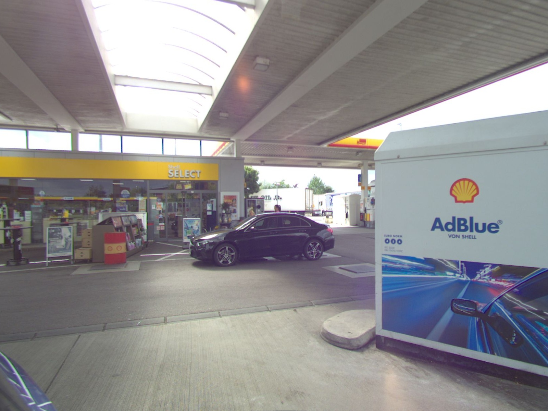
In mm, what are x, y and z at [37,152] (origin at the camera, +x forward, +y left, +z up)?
(14674, 9851, 2139)

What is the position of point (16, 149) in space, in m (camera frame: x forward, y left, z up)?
(14.46, 10.52, 2.25)

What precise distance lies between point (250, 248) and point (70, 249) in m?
5.45

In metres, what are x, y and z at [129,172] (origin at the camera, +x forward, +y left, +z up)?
(15.74, 6.51, 1.44)

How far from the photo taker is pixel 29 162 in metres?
14.5

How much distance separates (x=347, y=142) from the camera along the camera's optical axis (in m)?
19.8

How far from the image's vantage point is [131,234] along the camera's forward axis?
489 inches

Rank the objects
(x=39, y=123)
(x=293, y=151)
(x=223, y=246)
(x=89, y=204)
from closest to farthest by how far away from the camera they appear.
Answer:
(x=223, y=246)
(x=39, y=123)
(x=293, y=151)
(x=89, y=204)

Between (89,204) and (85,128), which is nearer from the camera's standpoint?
(85,128)

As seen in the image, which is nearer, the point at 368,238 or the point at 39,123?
the point at 39,123

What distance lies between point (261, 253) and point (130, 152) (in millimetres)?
9601

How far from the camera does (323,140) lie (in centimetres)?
1827

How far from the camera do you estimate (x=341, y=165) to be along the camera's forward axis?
29.3m

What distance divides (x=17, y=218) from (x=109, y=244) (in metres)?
7.58

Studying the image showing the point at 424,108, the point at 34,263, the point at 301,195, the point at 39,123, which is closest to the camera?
the point at 424,108

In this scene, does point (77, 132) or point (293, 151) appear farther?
point (293, 151)

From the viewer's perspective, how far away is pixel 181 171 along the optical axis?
54.0ft

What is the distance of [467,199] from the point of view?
3090 millimetres

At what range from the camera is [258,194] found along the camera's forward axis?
4681cm

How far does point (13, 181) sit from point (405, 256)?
18684 mm

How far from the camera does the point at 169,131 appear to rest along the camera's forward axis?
1579 cm

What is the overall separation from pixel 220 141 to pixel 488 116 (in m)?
15.4

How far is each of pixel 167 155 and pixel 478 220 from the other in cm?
1505
